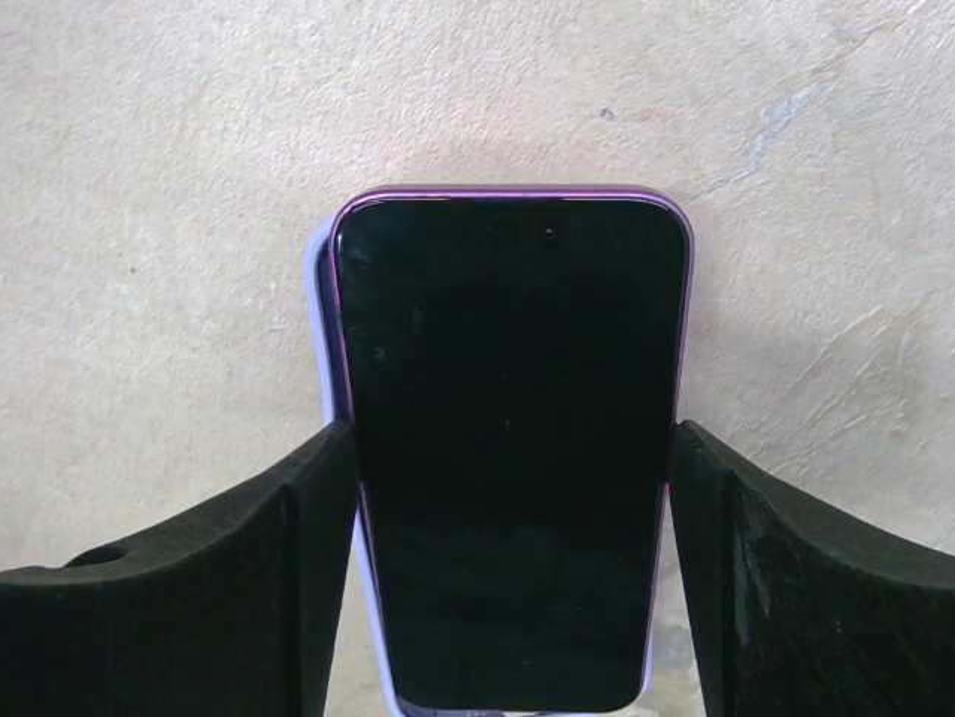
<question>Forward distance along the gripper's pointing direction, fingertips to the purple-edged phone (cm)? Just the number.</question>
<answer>1.2</answer>
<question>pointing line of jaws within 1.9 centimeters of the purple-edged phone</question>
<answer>nope</answer>
